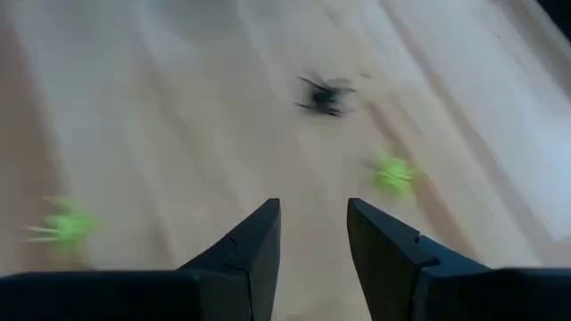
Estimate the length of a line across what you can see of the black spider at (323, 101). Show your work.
Actual span ≈ 1.9 cm
Endpoints: (321, 112), (327, 83)
Span in the image = √((327 − 321)² + (112 − 83)²) = 30 px
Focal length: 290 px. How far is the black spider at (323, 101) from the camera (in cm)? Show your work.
Depth = focal length × actual span ÷ span in the image = 290 × 1.9 ÷ 30 = 18.4 cm
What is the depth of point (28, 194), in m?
0.164
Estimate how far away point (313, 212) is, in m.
0.162
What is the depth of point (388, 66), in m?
0.183
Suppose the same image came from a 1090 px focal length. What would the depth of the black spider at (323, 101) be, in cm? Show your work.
Depth = focal length × actual span ÷ span in the image = 1090 × 1.9 ÷ 30 = 69.0 cm
